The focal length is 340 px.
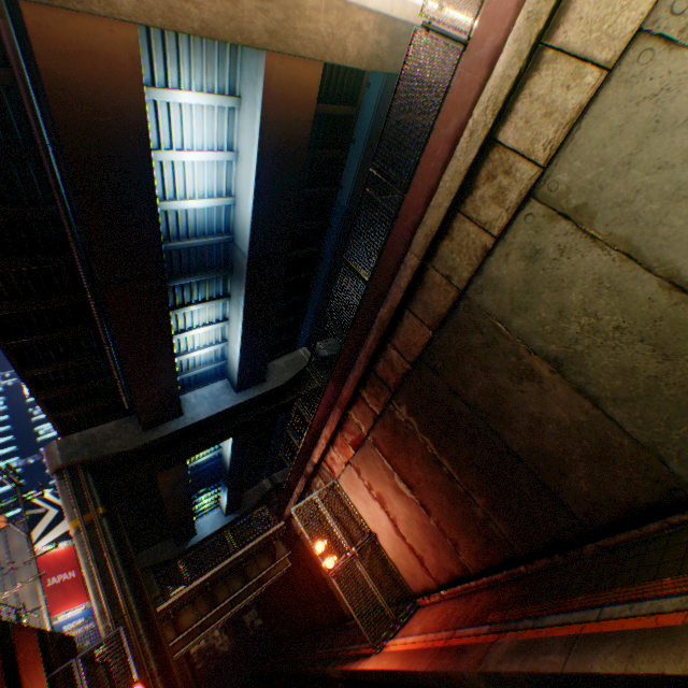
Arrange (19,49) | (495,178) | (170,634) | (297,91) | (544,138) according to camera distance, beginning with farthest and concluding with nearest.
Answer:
1. (170,634)
2. (297,91)
3. (19,49)
4. (495,178)
5. (544,138)

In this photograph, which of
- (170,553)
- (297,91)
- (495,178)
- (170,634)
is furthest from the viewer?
(170,553)

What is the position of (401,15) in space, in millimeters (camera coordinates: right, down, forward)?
(1668, -9524, 9977)

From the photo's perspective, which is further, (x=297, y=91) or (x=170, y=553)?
(x=170, y=553)

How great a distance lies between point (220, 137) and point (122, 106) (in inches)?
156

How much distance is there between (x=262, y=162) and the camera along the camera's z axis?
12188 mm

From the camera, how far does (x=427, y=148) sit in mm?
6656

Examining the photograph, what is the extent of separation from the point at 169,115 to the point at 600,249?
40.8 feet

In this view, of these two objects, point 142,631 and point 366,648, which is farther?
point 142,631

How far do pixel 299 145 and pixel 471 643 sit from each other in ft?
48.9

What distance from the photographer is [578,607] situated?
5.19 metres

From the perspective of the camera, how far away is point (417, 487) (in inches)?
390

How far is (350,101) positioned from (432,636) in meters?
18.6

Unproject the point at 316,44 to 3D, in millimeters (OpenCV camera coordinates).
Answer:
(-776, -8479, 9742)

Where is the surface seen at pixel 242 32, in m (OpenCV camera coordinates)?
(-2.52, -7.71, 8.52)

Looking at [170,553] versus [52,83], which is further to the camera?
[170,553]

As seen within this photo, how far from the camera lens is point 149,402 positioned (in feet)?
58.1

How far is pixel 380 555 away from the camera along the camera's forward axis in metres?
12.9

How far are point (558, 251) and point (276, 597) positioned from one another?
34982mm

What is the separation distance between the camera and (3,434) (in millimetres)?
52094

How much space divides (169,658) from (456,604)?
13.4 m

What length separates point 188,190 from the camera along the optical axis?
12797 mm

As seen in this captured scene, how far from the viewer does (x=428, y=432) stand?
884 centimetres
